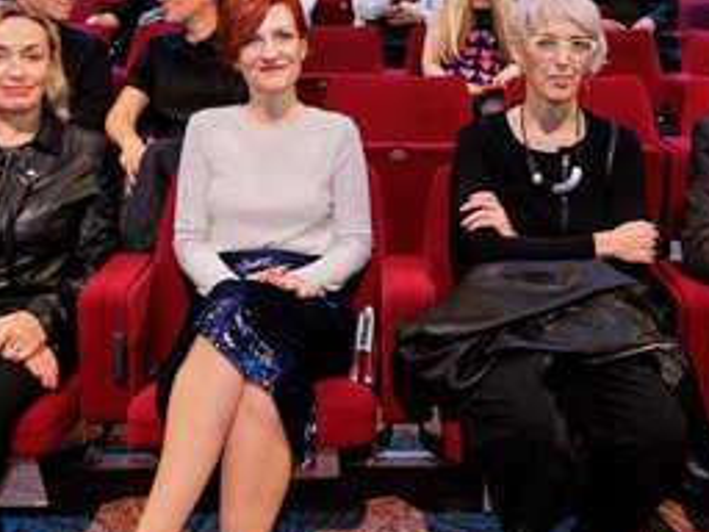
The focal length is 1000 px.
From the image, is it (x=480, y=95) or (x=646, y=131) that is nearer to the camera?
(x=646, y=131)

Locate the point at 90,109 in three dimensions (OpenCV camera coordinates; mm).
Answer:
(-669, -401, 2530)

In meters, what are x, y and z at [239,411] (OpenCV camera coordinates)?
(-0.18, 0.22, 1.58)

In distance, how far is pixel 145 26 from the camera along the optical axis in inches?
130

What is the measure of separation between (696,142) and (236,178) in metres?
0.86

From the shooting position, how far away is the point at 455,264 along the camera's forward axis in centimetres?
186

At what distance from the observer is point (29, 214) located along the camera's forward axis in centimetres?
181

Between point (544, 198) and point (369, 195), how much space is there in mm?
340

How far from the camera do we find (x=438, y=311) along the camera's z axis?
1.65 metres

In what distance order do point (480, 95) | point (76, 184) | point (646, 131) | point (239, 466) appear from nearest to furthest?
point (239, 466) → point (76, 184) → point (646, 131) → point (480, 95)

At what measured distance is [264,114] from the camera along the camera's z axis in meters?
1.90

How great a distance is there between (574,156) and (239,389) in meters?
0.74

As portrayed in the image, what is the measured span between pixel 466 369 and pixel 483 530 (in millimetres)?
483

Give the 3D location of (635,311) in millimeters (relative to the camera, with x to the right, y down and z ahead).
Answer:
(470, 74, 1657)

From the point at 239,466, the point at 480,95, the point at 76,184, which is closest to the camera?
the point at 239,466

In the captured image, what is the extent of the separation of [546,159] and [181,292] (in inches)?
28.5

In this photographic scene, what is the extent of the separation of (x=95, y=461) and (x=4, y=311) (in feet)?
1.20

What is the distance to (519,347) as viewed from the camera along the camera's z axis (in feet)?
5.27

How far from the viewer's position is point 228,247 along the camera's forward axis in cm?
187

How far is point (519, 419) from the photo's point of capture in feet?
5.01

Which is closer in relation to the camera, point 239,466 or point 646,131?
point 239,466

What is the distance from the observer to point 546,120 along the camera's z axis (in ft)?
6.02
